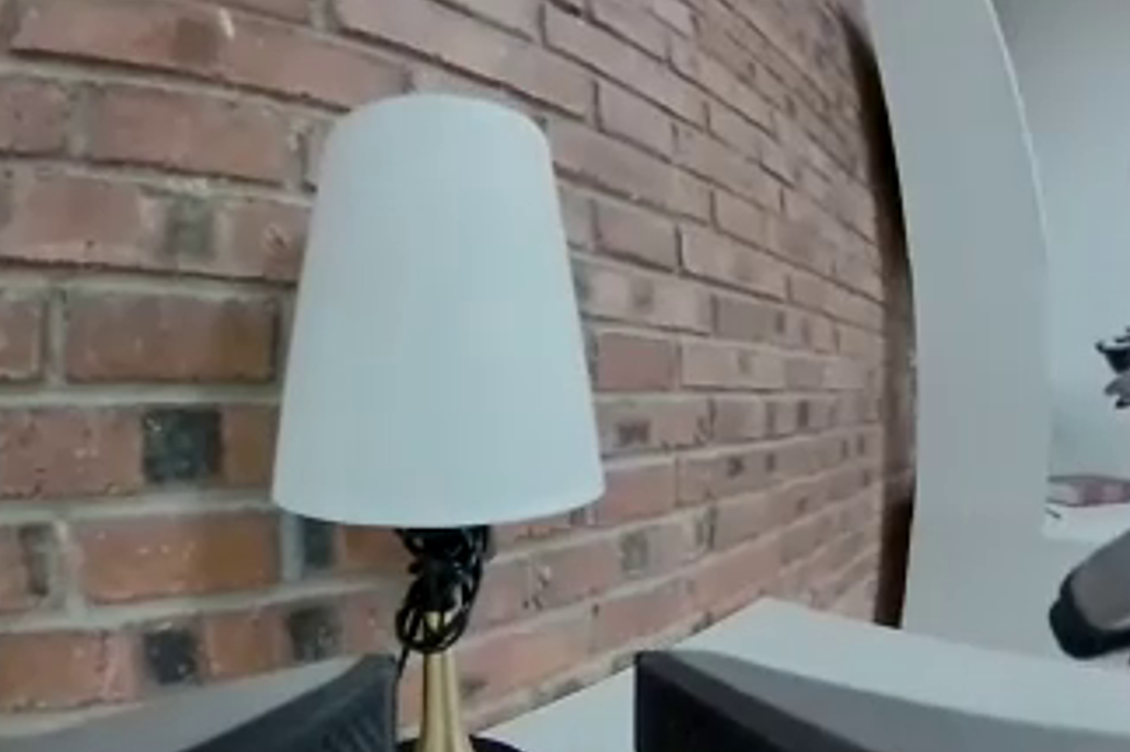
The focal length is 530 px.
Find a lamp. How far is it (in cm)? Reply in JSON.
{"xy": [432, 358], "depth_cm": 19.5}
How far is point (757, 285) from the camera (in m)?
0.616
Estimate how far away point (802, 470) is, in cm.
69.8
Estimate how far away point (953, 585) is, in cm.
82.2
